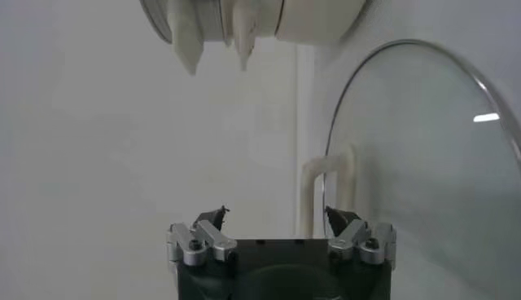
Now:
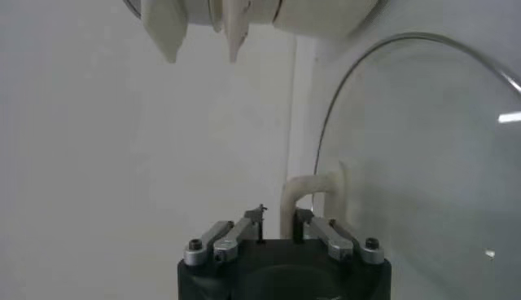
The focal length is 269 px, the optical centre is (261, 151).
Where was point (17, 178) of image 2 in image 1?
[59, 185]
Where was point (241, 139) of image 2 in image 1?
[252, 139]
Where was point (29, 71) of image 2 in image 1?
[63, 90]
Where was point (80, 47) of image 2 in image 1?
[104, 66]
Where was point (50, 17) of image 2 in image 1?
[78, 41]
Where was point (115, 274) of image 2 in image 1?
[147, 267]
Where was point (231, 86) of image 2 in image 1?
[240, 91]
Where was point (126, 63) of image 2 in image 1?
[145, 76]
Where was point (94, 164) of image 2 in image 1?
[122, 169]
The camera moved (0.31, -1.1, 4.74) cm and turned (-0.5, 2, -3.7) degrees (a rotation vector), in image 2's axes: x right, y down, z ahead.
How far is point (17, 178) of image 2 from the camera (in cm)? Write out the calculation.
In image 1: (59, 185)
Lens distortion: small
Without the rotation = (59, 185) rotated by (0.5, -2, 3.7) degrees = (42, 170)
Parallax in x = 42 − 17 = 25 px
Pixels from centre = 42 − 261 = -219 px
Depth = (focal length × move right − pixels from centre × move ahead) ÷ parallax = (269 × 0.31 − (-219) × 4.74) ÷ 25 = (83.39 − (-1038.06)) ÷ 25 = 1121.45 ÷ 25 = 44.9 cm
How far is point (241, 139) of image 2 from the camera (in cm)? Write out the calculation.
In image 1: (252, 139)
Lens distortion: small
Without the rotation = (252, 139) rotated by (0.5, -2, 3.7) degrees = (243, 136)
Parallax in y = 136 − 139 = -3 px, too small to triangulate
Depth by eye ≈ 54.6 cm
